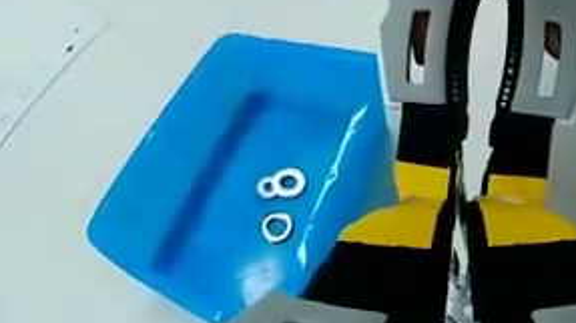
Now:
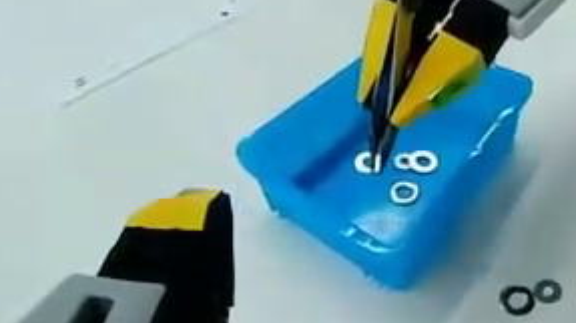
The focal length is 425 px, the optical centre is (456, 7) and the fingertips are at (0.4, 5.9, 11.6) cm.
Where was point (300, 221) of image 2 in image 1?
[176, 298]
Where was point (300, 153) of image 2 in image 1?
[159, 210]
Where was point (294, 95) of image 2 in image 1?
[135, 139]
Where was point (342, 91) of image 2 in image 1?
[188, 111]
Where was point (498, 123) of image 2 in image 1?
[352, 129]
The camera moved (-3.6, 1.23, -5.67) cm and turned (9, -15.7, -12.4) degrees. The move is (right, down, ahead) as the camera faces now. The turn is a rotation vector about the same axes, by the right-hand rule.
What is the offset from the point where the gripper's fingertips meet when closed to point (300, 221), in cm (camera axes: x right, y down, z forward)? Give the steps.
Match in image 1: (176, 298)
Lens distortion: too large to triangulate
Estimated depth ≈ 20.7 cm
Right of the camera ≈ -8.9 cm
Down from the camera ≈ 12.2 cm
Offset = (right, down, depth) - fingertips = (-8.9, 12.2, 20.7) - (0.4, 5.9, 11.6) = (-9.3, 6.3, 9.1) cm
Between the fingers? no
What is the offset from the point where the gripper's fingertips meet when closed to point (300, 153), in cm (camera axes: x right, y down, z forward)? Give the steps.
Match in image 1: (159, 210)
Lens distortion: too large to triangulate
Estimated depth ≈ 25.9 cm
Right of the camera ≈ -10.5 cm
Down from the camera ≈ 9.8 cm
Offset = (right, down, depth) - fingertips = (-10.5, 9.8, 25.9) - (0.4, 5.9, 11.6) = (-10.9, 3.9, 14.3) cm
Between the fingers? no
